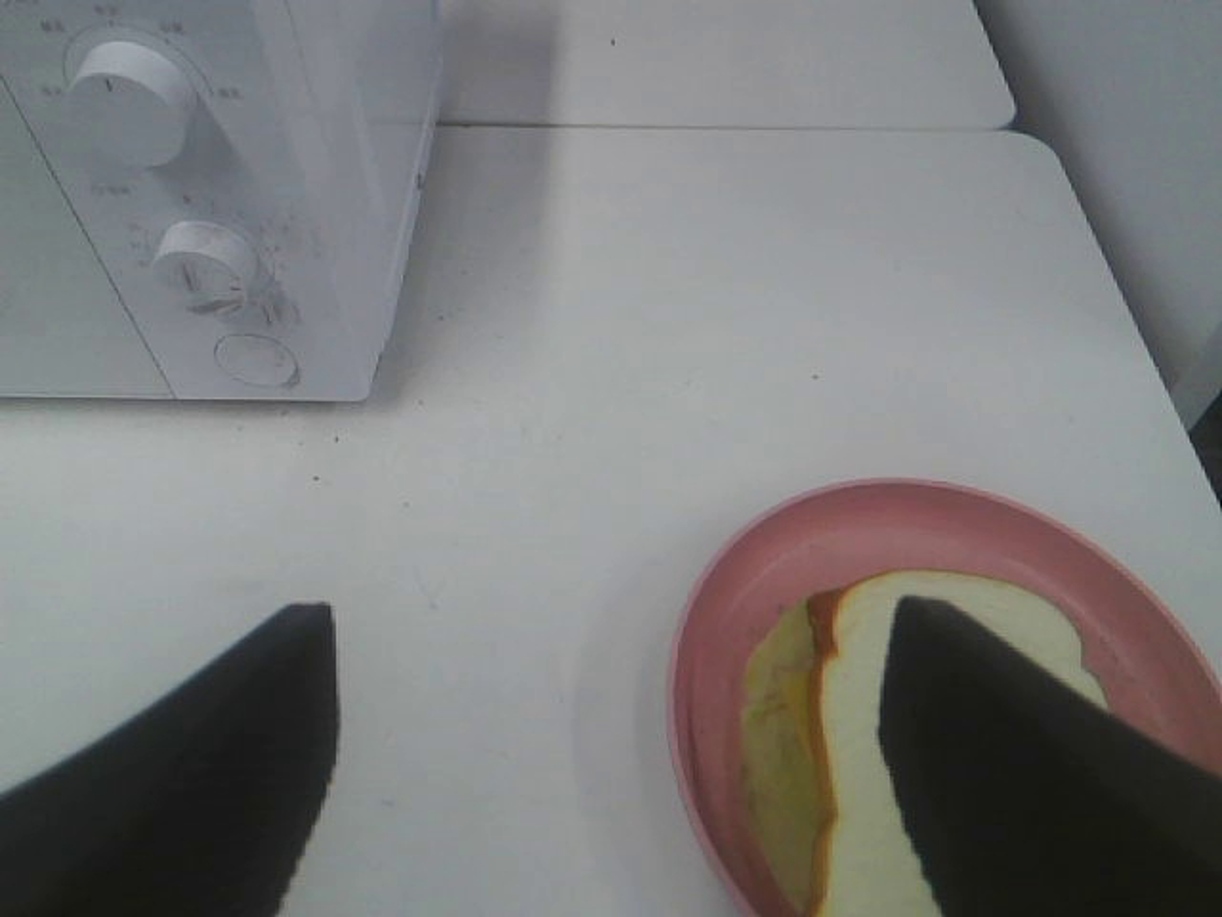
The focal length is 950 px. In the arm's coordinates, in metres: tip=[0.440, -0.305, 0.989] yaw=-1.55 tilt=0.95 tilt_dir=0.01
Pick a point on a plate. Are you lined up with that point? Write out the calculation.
Plate: at (898, 516)
Spot straight below the gripper: (583, 916)
Offset right in the picture ≈ 0.137 m
Offset up in the picture ≈ 0.155 m
Picture right, in the arm's axes = (cos(yaw), sin(yaw)) = (cos(-1.55), sin(-1.55)) = (0.021, -1.000)
Picture up, in the arm's axes = (-sin(yaw), cos(yaw)) = (1.000, 0.021)
Move = offset right × picture right + offset up × picture up = 0.137 × (0.021, -1.000) + 0.155 × (1.000, 0.021) = (0.158, -0.134) m
Target = tip + move = (0.440, -0.305) + (0.158, -0.134) = (0.598, -0.439) m
Length of the move = √(0.158² + (-0.134)²) = 0.207 m
Lined up (within 0.02 m)? 0.207 ≥ 0.02, so no
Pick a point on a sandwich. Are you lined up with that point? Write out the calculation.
Sandwich: at (860, 755)
Spot straight below the gripper: (583, 916)
Offset right in the picture ≈ 0.092 m
Offset up in the picture ≈ 0.042 m
Picture right, in the arm's axes = (cos(yaw), sin(yaw)) = (cos(-1.55), sin(-1.55)) = (0.021, -1.000)
Picture up, in the arm's axes = (-sin(yaw), cos(yaw)) = (1.000, 0.021)
Move = offset right × picture right + offset up × picture up = 0.092 × (0.021, -1.000) + 0.042 × (1.000, 0.021) = (0.044, -0.091) m
Target = tip + move = (0.440, -0.305) + (0.044, -0.091) = (0.484, -0.396) m
Length of the move = √(0.044² + (-0.091)²) = 0.101 m
Lined up (within 0.02 m)? 0.101 ≥ 0.02, so no
